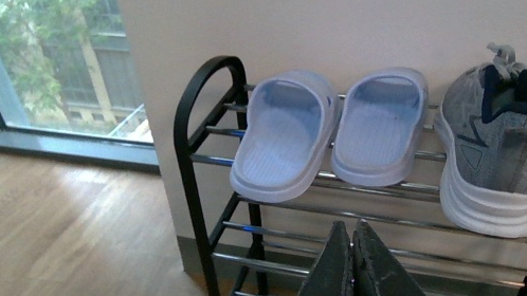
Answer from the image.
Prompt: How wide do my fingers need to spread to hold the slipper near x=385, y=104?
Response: Width-wise, the slipper near x=385, y=104 comes in at 8.5 cm.

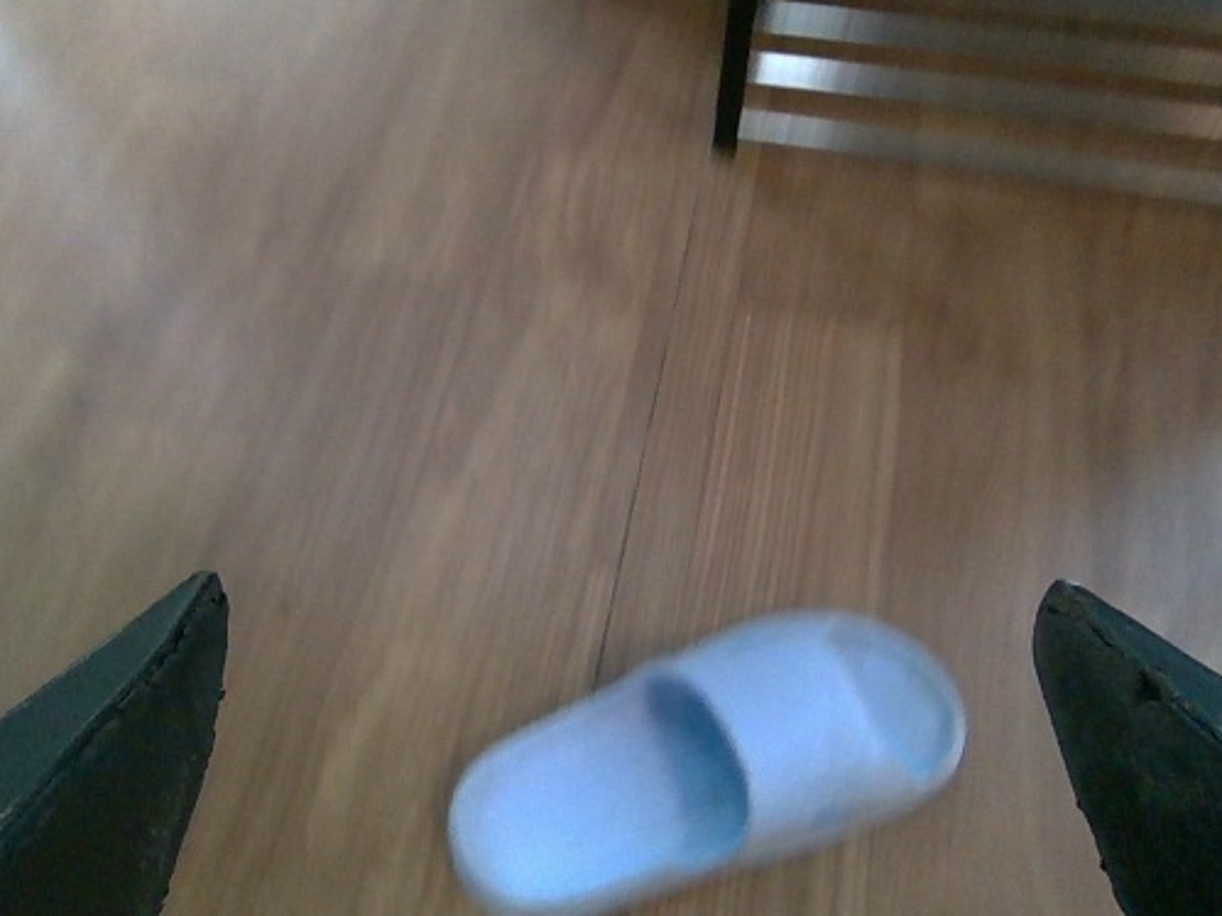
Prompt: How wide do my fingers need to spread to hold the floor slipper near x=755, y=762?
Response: Width-wise, the floor slipper near x=755, y=762 comes in at 9.2 cm.

